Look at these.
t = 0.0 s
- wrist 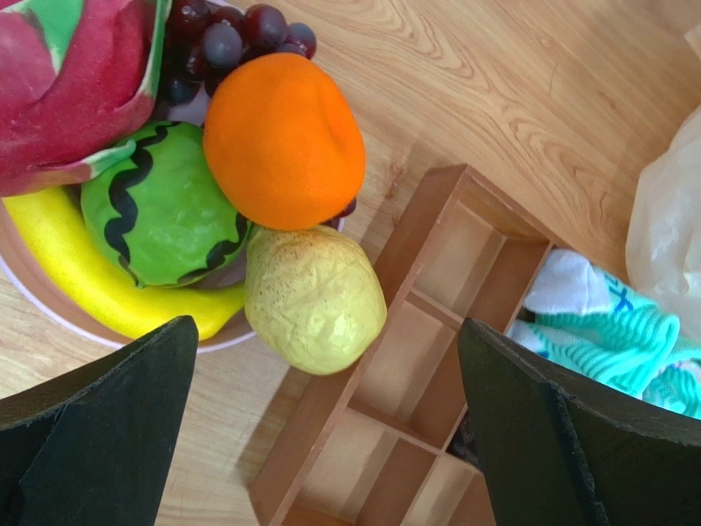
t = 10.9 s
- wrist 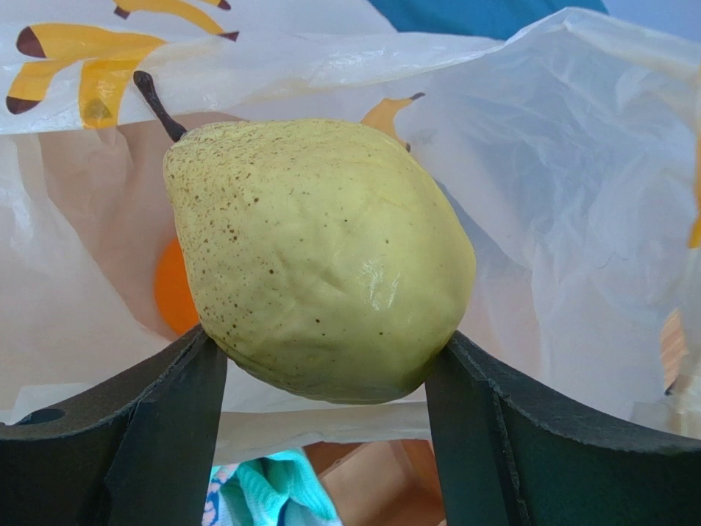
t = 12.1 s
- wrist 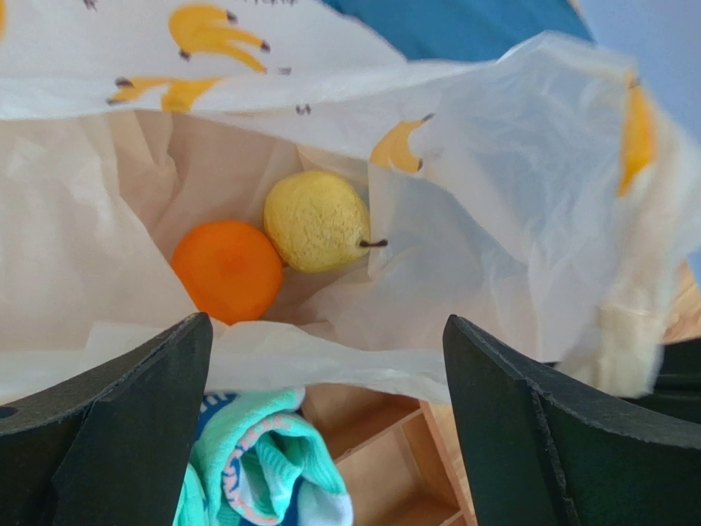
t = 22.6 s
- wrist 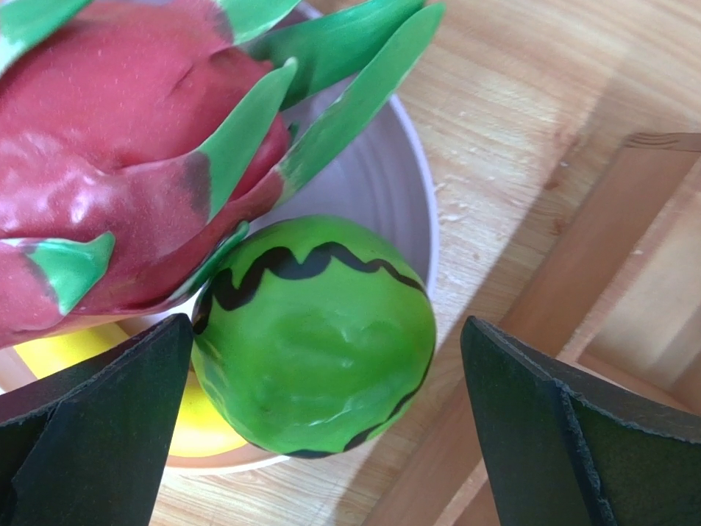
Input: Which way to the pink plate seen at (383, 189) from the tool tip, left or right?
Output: right
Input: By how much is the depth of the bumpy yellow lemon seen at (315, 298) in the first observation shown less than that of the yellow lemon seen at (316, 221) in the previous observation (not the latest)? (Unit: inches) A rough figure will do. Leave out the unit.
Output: 3
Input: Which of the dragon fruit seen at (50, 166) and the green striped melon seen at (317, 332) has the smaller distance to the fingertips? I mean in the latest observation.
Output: green striped melon
